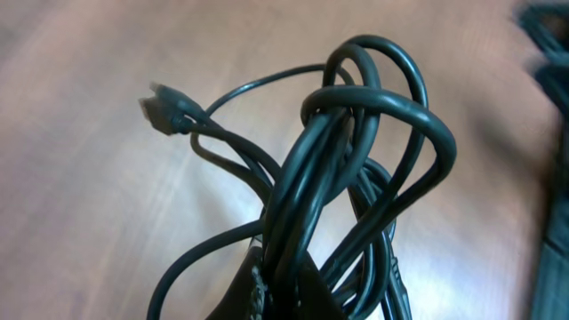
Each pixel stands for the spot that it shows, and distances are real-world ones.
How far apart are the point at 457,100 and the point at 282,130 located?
285 millimetres

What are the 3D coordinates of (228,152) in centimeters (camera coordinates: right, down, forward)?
(-7.2, -1.0, 36.8)

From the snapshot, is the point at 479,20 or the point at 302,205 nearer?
the point at 302,205

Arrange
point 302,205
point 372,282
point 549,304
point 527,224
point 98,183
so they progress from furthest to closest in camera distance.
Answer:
point 527,224 → point 549,304 → point 98,183 → point 372,282 → point 302,205

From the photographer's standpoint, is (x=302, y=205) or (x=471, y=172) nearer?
(x=302, y=205)

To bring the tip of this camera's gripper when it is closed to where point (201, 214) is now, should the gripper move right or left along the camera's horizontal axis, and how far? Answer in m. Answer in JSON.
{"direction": "left", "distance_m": 0.099}

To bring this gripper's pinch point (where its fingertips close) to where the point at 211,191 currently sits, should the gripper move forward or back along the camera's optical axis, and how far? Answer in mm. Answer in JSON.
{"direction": "forward", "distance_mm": 259}

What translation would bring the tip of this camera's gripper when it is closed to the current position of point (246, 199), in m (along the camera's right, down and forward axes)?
(-0.047, 0.014, 0.262)

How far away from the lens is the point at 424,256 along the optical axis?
372 mm

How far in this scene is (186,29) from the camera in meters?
0.412

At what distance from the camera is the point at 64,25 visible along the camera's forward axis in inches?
15.22

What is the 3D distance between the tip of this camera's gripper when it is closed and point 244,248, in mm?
260

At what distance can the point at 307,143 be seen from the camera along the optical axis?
0.084 metres

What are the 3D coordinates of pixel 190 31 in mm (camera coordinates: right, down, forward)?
(-136, -185, 412)

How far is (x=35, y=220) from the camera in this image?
0.316m

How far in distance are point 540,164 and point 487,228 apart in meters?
0.149

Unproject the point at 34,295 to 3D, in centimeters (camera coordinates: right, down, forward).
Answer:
(-26.1, 14.0, 29.7)

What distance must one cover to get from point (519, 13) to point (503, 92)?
0.227 metres

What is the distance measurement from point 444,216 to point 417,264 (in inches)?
3.10

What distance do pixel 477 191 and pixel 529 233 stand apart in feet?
0.301

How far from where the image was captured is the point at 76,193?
1.083ft

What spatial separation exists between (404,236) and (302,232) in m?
0.340

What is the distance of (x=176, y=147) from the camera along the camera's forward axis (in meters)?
0.363

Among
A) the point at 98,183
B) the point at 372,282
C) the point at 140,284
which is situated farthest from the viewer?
the point at 98,183

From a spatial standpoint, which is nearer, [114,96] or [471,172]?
[114,96]

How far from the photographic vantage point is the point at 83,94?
364mm

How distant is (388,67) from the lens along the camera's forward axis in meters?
0.447
